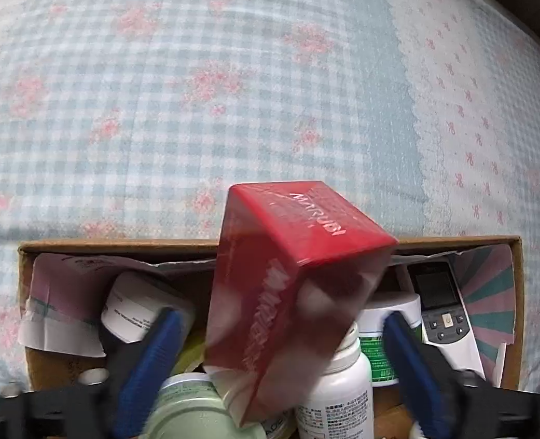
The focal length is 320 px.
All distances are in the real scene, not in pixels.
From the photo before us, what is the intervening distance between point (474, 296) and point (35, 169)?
0.375m

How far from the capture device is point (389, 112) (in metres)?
0.283

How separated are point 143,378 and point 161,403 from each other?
6.8cm

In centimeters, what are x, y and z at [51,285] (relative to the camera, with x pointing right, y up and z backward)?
(-10.8, -3.1, -12.7)

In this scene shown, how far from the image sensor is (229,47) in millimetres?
252

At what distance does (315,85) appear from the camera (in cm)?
26.6

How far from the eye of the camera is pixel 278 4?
0.896 feet

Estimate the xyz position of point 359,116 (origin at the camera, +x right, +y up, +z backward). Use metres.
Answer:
(0.081, 0.094, -0.272)

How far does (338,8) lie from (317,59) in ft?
0.301

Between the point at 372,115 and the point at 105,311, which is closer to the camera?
the point at 105,311

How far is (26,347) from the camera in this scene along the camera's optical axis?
0.103 meters

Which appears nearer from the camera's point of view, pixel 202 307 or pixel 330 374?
pixel 330 374

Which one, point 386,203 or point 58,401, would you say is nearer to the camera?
point 58,401

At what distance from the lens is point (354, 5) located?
30.0 cm

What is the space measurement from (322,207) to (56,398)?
11.2cm

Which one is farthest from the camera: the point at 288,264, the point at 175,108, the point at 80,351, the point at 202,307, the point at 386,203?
the point at 386,203

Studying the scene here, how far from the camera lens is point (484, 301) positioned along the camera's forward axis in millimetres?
214

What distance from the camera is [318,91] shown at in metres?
0.266

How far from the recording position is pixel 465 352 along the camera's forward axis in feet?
0.673

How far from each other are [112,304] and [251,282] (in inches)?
3.94

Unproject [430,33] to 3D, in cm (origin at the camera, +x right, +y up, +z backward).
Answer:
(20.5, 24.5, -32.5)

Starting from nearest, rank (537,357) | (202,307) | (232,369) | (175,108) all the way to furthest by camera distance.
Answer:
1. (232,369)
2. (202,307)
3. (175,108)
4. (537,357)

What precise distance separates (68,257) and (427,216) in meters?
0.286
